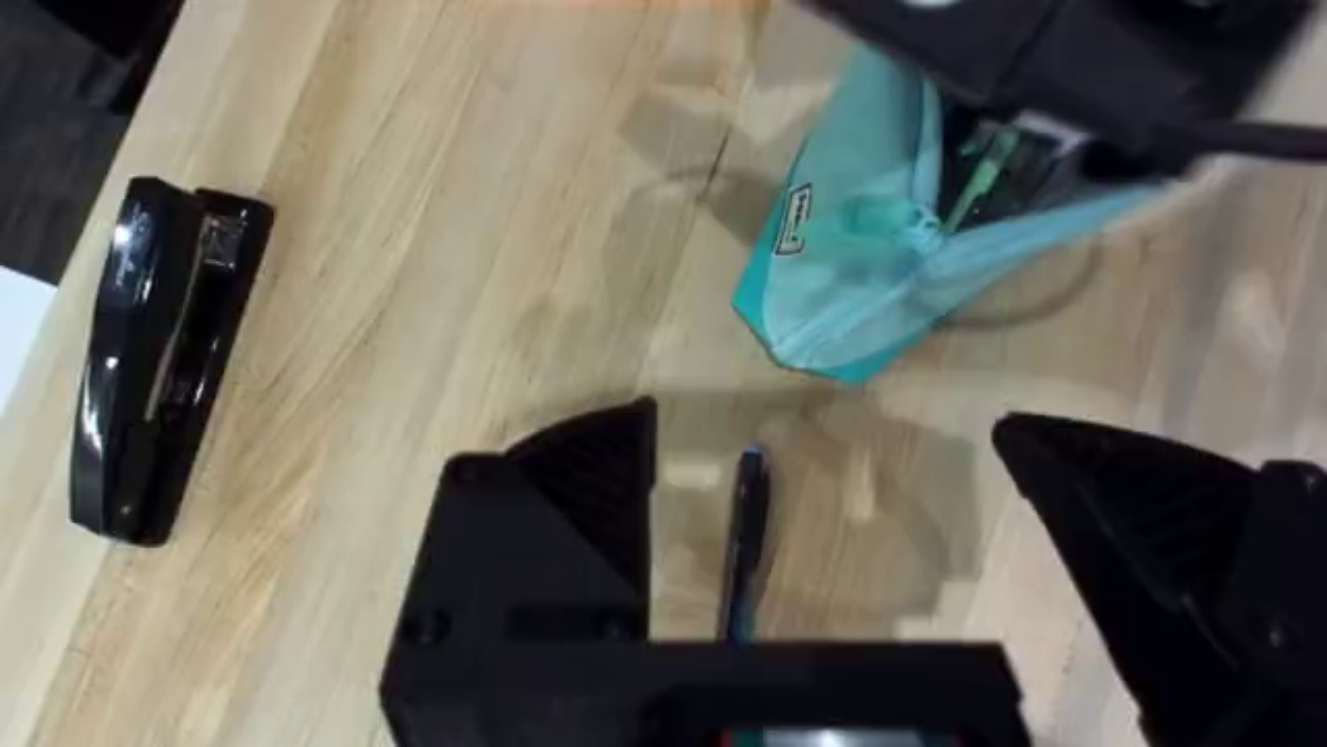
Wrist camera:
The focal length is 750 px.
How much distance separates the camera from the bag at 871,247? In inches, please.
11.2 inches
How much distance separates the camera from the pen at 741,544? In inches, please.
14.1 inches
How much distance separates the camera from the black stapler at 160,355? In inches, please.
14.2 inches
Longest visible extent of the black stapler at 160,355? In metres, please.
0.171 metres
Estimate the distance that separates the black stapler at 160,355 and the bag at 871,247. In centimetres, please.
32.9 centimetres
